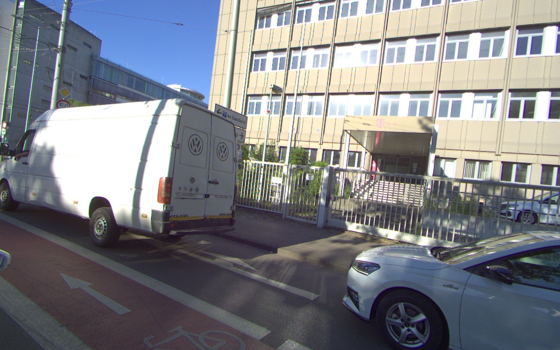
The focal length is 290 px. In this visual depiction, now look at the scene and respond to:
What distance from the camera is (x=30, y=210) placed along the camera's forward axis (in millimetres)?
7479

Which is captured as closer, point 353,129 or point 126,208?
point 126,208

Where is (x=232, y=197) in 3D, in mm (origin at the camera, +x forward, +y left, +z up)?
(5822, 998, -293)

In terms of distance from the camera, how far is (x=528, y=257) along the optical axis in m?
2.60

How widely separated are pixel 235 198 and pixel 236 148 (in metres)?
1.00

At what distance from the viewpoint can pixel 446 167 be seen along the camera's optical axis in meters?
23.7

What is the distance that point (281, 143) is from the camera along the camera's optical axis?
29.8 metres

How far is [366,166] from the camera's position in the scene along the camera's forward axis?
25939mm

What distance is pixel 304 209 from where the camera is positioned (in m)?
12.5

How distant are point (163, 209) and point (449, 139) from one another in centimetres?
2464

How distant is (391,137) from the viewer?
1731 cm

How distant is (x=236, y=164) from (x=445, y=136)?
2283 cm

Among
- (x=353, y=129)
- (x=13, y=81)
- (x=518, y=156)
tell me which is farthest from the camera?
(x=13, y=81)

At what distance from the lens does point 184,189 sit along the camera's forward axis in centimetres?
471

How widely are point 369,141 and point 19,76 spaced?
58407 mm

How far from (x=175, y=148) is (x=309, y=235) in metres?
4.87

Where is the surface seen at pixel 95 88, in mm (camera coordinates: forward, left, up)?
(59674, 38485, 18818)

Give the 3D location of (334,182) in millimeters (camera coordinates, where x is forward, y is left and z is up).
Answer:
(9627, -1771, 1)

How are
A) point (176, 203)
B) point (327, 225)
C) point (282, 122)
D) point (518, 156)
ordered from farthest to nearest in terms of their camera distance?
1. point (282, 122)
2. point (518, 156)
3. point (327, 225)
4. point (176, 203)

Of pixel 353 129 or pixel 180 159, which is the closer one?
pixel 180 159

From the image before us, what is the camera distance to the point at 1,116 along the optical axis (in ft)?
157

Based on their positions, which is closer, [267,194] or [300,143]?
[267,194]

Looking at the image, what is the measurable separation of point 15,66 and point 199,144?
6445 centimetres
